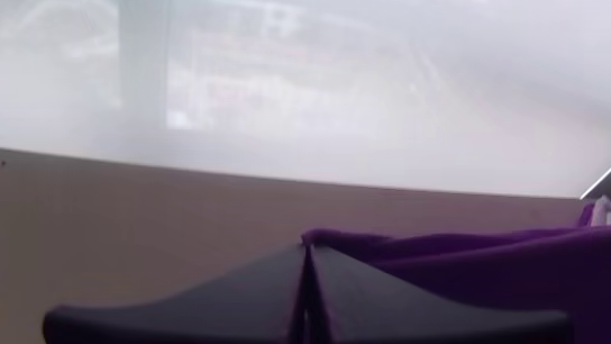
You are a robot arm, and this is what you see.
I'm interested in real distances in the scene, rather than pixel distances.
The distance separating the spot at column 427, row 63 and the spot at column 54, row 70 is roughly 68.1 cm.
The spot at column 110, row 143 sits 73.4 cm from the camera.
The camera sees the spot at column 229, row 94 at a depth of 67.6 cm.
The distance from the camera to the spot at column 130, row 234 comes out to 42.1 cm.
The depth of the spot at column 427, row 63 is 65.4 cm.
